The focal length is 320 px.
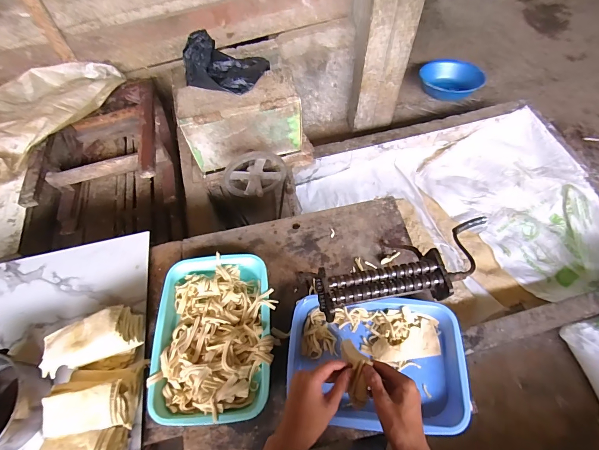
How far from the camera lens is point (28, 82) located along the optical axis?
1364 mm

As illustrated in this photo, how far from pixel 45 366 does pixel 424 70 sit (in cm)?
236.1

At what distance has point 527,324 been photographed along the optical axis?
125.1 cm

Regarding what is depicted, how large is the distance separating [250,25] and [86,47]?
722 millimetres

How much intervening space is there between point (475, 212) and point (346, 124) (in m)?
0.934

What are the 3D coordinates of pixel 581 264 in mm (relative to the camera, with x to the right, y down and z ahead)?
(1305, 183, 1489)

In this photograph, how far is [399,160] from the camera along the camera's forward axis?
5.902 ft

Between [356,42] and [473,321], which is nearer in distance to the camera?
[473,321]

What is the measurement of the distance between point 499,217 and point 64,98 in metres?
1.990

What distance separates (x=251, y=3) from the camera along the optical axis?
144.2 cm

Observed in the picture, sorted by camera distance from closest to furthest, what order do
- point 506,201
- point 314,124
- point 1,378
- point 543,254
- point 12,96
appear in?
point 1,378 < point 12,96 < point 543,254 < point 506,201 < point 314,124

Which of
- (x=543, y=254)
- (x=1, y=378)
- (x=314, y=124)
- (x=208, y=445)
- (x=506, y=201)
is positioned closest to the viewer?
(x=208, y=445)

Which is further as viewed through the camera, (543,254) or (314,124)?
(314,124)

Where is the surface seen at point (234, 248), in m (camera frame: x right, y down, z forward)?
(-0.151, 0.054, 0.752)

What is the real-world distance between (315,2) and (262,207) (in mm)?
1047

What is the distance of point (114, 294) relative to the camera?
69.6 centimetres

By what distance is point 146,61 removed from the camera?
149.8cm

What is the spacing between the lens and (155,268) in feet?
2.440

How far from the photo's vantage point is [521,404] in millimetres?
1270

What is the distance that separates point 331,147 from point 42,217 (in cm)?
129.1

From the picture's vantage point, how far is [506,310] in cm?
141.8

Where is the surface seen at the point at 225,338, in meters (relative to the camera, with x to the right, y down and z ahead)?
(-0.136, 0.208, 0.590)
